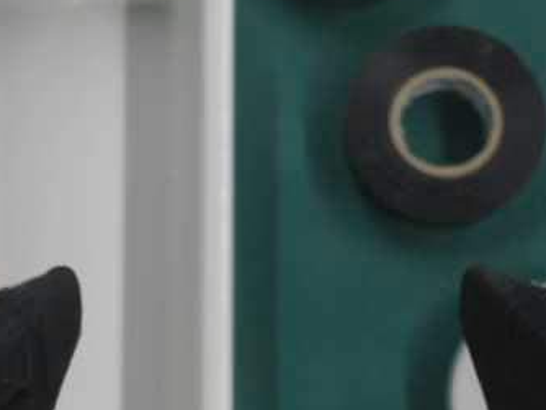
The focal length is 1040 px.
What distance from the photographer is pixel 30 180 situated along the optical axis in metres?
0.374

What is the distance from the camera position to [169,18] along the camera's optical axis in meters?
0.380

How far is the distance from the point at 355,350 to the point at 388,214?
49 mm

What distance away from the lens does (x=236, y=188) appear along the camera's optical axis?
372 millimetres

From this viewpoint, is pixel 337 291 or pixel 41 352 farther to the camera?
pixel 337 291

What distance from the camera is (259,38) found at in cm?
38.1

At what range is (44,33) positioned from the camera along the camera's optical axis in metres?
0.383

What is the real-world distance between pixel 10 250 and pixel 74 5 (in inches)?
3.65

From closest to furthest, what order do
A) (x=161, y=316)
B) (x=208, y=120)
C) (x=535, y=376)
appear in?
(x=535, y=376) → (x=208, y=120) → (x=161, y=316)

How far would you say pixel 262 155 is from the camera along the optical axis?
14.72 inches

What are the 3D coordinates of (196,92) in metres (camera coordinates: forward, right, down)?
(0.348, -0.025, -0.038)

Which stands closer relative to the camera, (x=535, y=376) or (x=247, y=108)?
(x=535, y=376)

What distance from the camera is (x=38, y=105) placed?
0.379 meters

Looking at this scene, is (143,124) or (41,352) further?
(143,124)

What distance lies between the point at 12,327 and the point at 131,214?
9.50 inches

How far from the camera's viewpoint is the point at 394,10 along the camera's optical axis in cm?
38.1

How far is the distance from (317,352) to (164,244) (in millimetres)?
66

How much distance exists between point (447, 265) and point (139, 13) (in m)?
0.144

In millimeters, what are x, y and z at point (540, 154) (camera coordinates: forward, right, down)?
(351, 90, -17)

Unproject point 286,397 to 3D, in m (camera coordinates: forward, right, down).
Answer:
(0.359, 0.005, 0.067)

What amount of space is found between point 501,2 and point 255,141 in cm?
10.2

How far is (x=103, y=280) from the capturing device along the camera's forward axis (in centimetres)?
36.7

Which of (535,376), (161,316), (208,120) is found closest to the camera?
(535,376)
